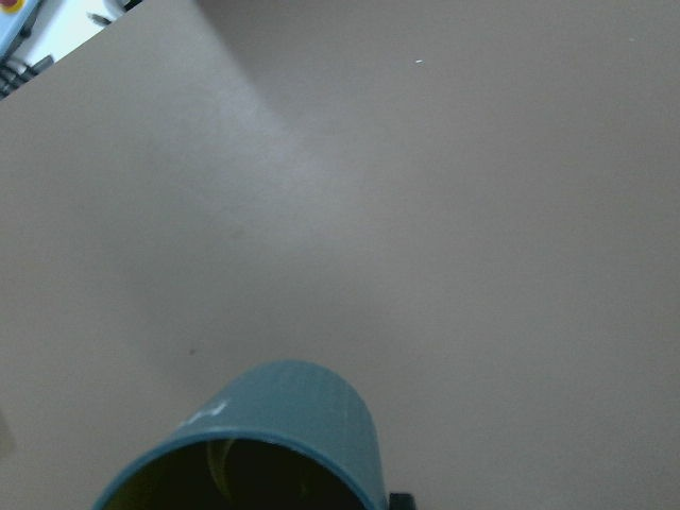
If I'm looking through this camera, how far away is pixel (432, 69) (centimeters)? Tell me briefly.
Seen from the camera, pixel (432, 69) lies at a depth of 45.7 cm.

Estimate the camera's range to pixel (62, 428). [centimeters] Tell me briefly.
In camera coordinates, pixel (62, 428) has a depth of 43.3 cm.

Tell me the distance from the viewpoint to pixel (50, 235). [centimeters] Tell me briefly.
Looking through the camera, pixel (50, 235) is about 47.5 cm away.

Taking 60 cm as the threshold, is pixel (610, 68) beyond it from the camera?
no

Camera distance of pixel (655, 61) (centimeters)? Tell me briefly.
The z-distance from the camera to pixel (655, 61) is 42.9 cm.

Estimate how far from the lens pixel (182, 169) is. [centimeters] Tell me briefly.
The estimated depth of pixel (182, 169) from the camera is 47.1 cm.

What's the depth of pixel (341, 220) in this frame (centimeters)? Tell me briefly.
The range from the camera to pixel (341, 220) is 43.8 cm.

